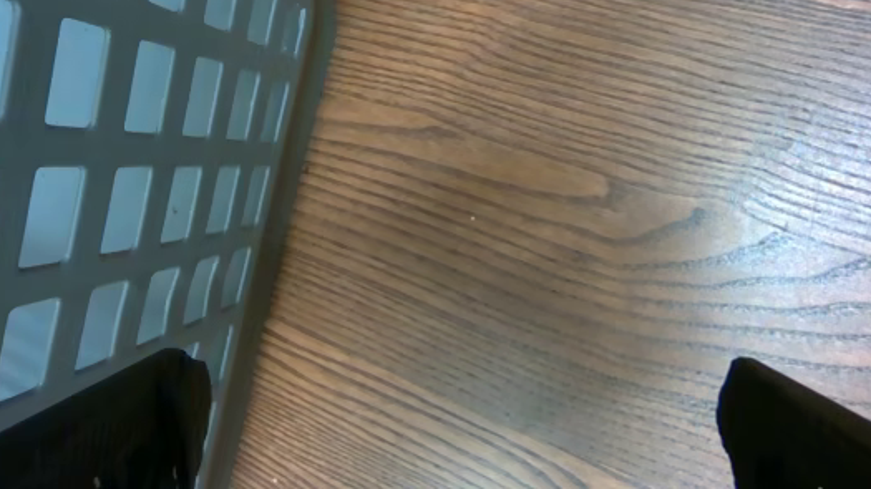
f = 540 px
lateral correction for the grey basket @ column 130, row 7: Left.
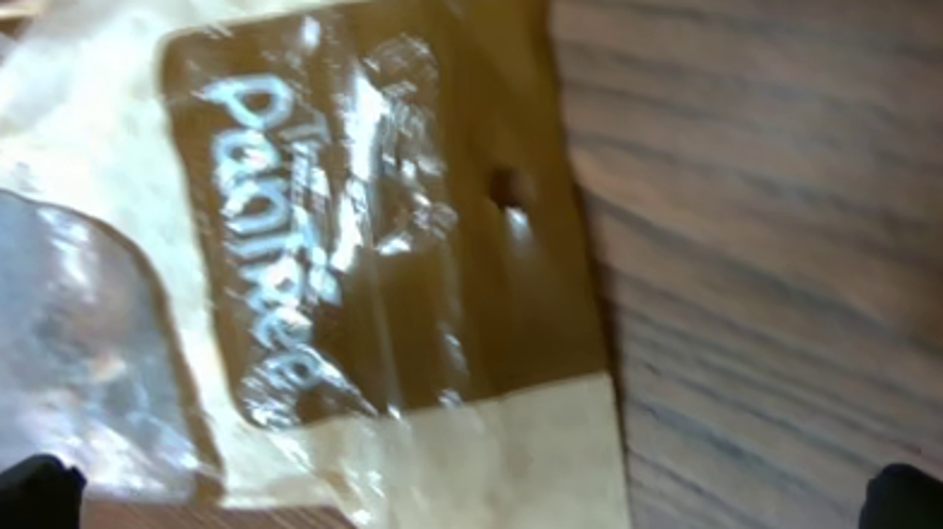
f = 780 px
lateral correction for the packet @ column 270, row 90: Left.
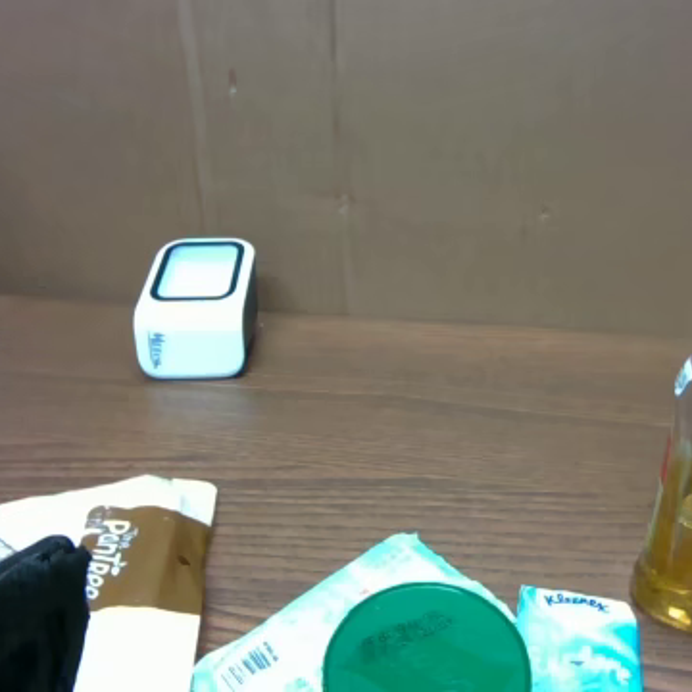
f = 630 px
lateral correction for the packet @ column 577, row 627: Right.
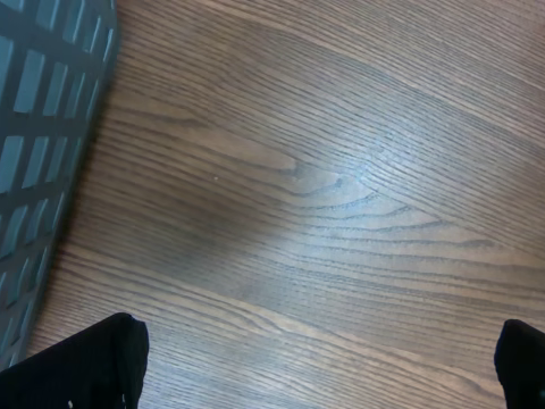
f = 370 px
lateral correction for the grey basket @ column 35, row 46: Left.
